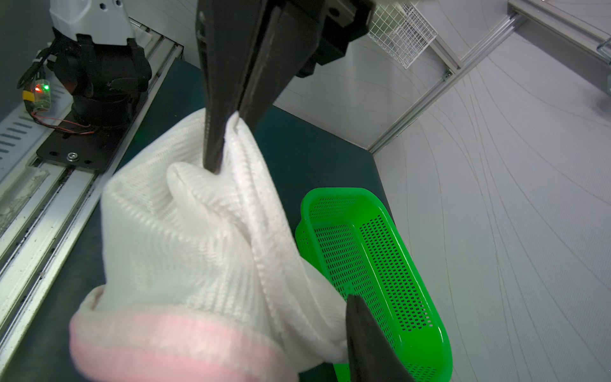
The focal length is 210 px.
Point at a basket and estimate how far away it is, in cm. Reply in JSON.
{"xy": [347, 235], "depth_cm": 57.9}
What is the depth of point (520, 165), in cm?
51.7
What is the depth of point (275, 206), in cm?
8.7
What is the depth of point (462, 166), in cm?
62.6
